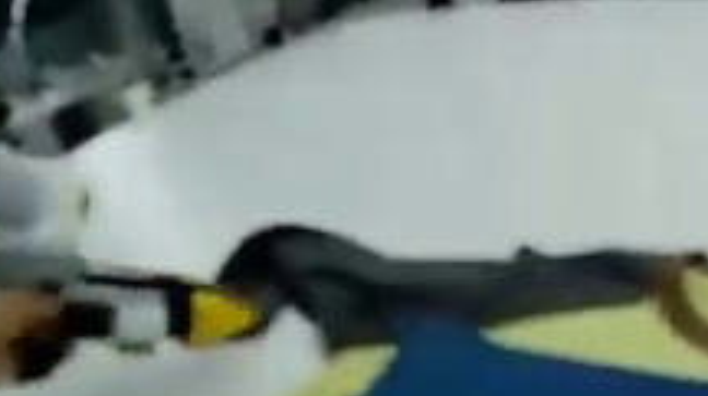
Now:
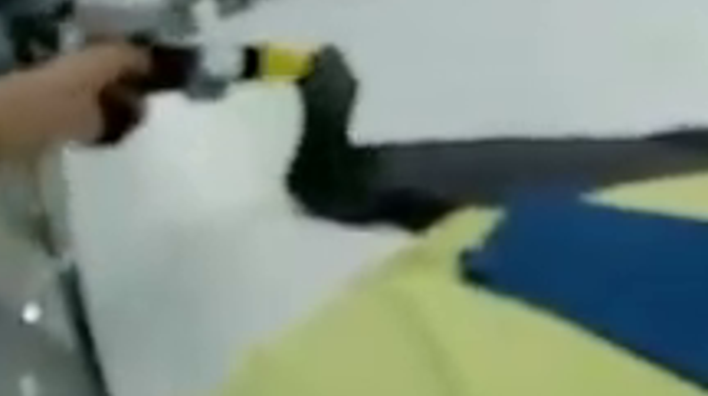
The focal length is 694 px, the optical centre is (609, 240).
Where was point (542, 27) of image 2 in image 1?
[458, 132]
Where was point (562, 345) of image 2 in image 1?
out of view
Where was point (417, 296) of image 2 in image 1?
out of view
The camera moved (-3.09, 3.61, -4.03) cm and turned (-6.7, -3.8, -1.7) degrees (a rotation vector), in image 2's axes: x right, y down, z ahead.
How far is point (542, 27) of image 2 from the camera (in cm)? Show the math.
Match in image 1: (458, 132)
Lens distortion: too large to triangulate
Depth ≈ 71.4 cm
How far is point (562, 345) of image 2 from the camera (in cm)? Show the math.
Match in image 1: out of view, so can't triangulate
Depth ≈ 32.4 cm
